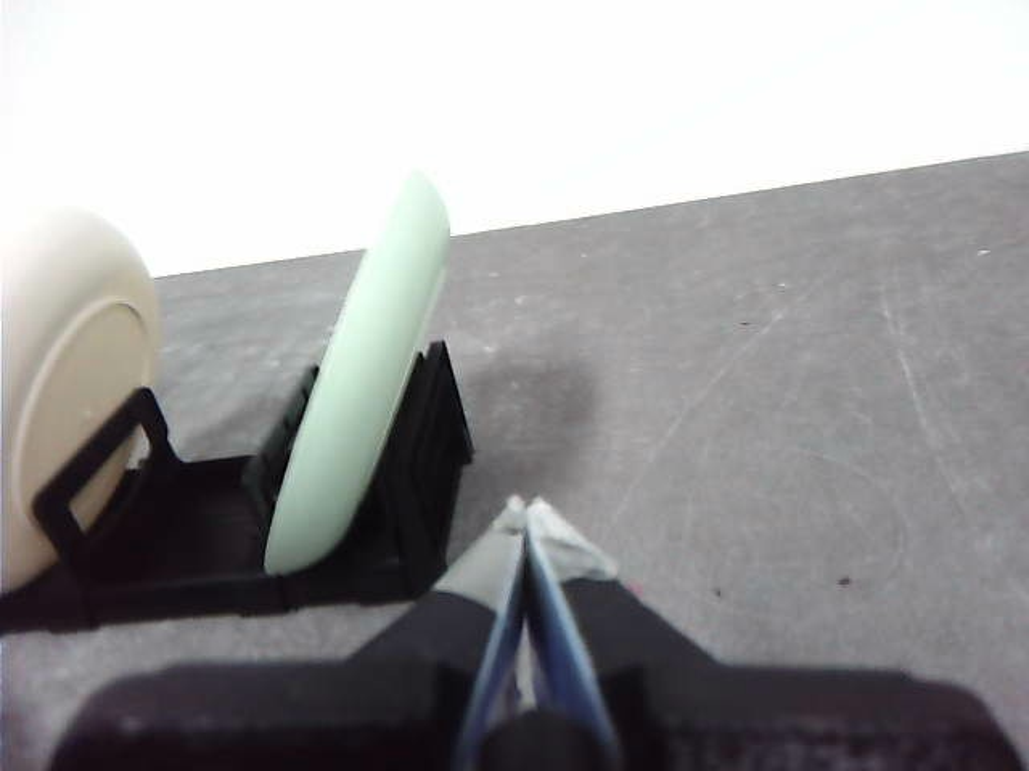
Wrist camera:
| approx. length of the sage-green plate near <364, 379> | 17.2 cm |
| the cream-white plate near <65, 370> z distance from camera | 32.8 cm |
| measured depth of the sage-green plate near <364, 379> | 25.7 cm |
| point-to-point distance the sage-green plate near <364, 379>–the cream-white plate near <65, 370> | 16.6 cm |
